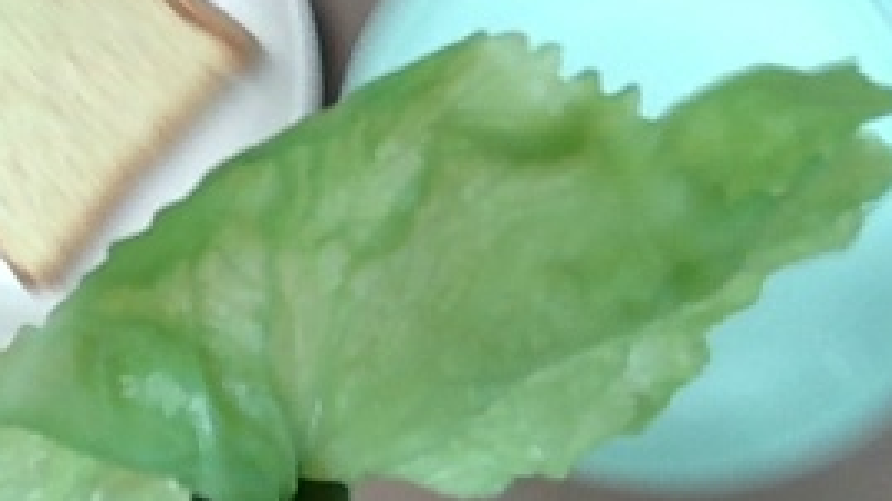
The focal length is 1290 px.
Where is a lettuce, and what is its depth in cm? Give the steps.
Position in the image: (465, 273)
Edge pixels: (219, 170), (386, 475)
Span in pixels = sqrt((386 - 219)**2 + (475 - 170)**2) = 348 px
True span ~ 3.9 cm
Depth = focal length * true span / span in pixels = 1290 * 3.9 / 348 = 14.5 cm
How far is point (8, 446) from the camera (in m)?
0.149
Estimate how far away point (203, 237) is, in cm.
14.6
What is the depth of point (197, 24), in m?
0.402
